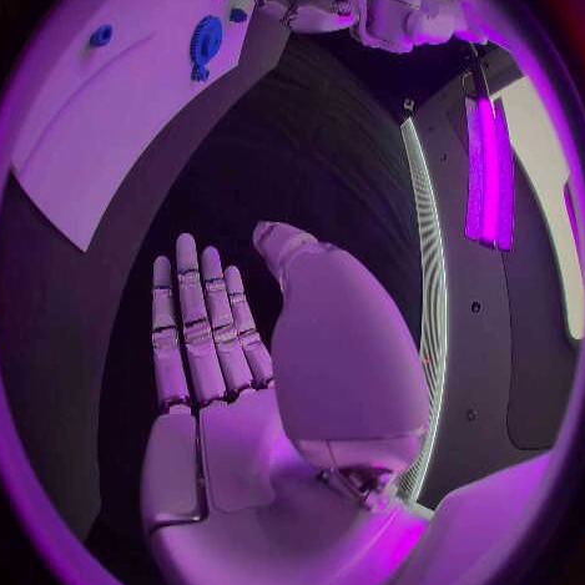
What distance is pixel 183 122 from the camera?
0.602 ft

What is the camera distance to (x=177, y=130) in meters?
0.179

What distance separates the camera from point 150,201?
7.87 inches

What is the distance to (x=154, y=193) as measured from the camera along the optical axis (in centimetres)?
20.3

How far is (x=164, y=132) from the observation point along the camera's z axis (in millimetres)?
151

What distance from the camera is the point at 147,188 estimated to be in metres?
0.178

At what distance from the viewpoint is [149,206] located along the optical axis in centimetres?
20.3

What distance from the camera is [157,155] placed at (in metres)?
0.164
